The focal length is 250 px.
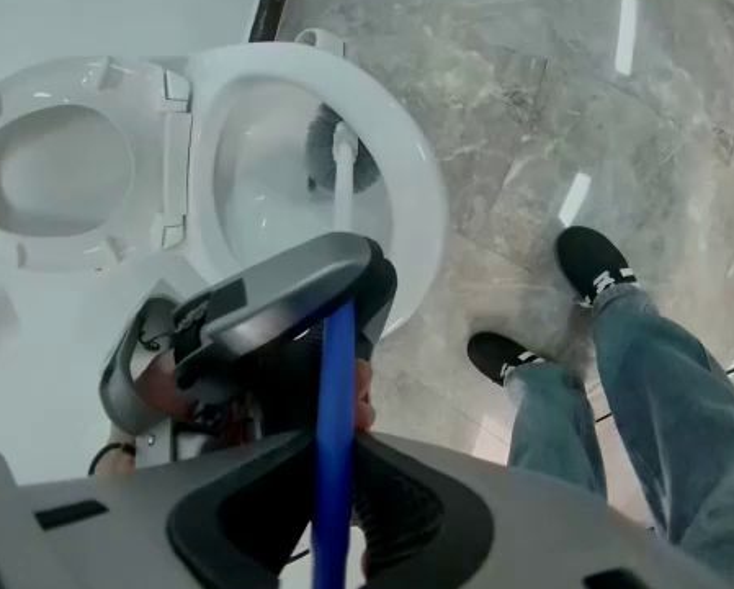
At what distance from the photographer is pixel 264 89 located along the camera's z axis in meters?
0.27

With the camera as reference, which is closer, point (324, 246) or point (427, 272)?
point (324, 246)

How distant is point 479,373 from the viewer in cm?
57.5

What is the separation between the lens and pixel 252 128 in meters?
0.38

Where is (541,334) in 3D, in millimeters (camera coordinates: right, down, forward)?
(374, 79, 475)

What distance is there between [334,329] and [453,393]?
0.64 metres

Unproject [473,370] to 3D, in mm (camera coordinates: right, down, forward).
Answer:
(267, 184, 582)

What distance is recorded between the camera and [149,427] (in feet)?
0.25

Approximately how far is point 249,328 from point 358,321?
0.05 metres

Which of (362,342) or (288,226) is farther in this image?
(288,226)

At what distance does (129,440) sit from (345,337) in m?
0.12

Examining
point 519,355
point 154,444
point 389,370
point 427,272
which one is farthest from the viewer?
point 389,370

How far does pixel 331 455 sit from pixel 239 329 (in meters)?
0.06

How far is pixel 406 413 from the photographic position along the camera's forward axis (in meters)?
0.74

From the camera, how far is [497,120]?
0.42 meters

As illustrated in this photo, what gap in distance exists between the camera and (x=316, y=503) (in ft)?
0.26

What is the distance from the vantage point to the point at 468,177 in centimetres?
48.1

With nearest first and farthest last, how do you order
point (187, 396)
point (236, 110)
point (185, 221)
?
point (187, 396), point (236, 110), point (185, 221)

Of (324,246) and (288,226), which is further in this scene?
(288,226)

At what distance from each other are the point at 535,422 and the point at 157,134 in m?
0.77

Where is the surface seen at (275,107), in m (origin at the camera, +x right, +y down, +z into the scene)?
(-0.138, -0.307, 0.333)

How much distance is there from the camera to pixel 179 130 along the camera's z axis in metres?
0.29

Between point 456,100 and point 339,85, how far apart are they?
42.2 cm
